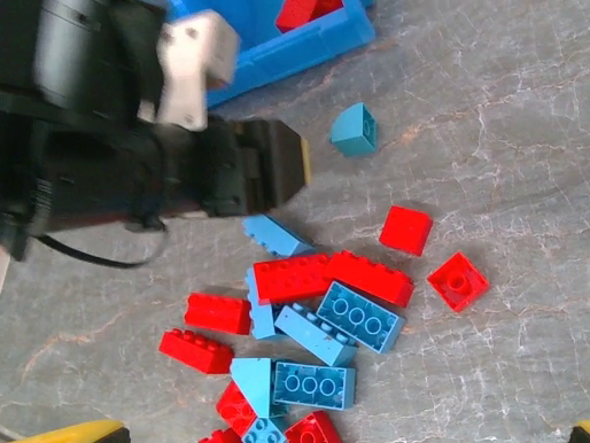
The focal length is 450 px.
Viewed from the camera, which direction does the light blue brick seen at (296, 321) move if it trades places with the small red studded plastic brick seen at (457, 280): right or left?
right
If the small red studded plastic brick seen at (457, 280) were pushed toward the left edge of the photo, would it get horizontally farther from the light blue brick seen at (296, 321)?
no
